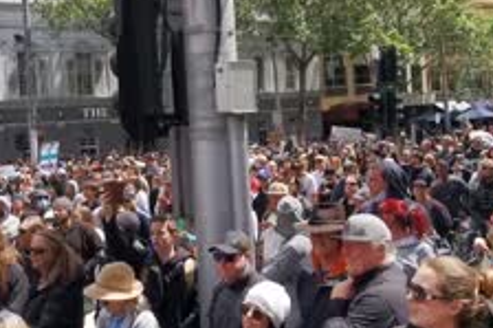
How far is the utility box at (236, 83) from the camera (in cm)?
487.9
